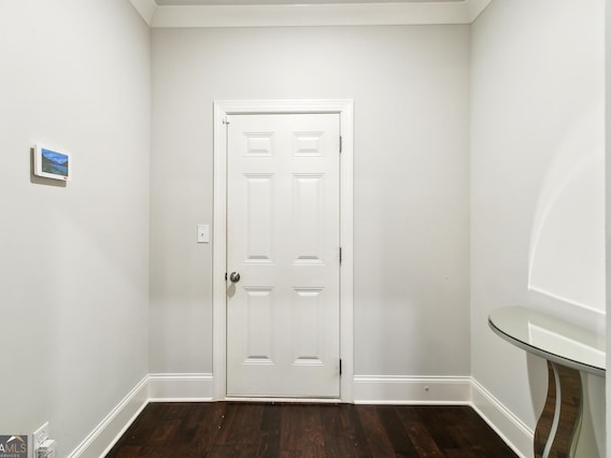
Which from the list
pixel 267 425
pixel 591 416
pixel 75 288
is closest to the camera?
pixel 591 416

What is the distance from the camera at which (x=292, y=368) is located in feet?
6.87

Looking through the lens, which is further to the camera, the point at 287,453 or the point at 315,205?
the point at 315,205

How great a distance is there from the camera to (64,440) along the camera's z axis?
4.38 feet

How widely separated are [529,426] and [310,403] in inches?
49.6

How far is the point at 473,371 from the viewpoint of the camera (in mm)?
2063

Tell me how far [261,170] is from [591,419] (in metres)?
2.04

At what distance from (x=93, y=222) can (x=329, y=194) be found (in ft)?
4.64

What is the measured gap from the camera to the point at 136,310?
194 cm

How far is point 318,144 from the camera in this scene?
6.89 ft

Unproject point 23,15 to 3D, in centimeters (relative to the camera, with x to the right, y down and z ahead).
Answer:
(-107, -81, 111)

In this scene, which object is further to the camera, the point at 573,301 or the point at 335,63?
the point at 335,63

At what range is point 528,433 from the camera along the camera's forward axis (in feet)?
5.12

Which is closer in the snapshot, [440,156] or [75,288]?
[75,288]

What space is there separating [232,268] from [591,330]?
75.4 inches

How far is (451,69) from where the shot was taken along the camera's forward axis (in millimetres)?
2096

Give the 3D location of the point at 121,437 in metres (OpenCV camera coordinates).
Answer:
(-1.08, 1.22, 1.72)

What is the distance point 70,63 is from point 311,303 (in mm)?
1884

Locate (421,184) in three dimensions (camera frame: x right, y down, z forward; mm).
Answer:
(827, -319, 2111)

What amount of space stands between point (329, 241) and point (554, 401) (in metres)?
1.37

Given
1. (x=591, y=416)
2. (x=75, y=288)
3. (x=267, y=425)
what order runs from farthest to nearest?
(x=267, y=425) > (x=75, y=288) > (x=591, y=416)

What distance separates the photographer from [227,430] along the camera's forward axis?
1.78 m

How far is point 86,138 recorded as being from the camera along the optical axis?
147 centimetres
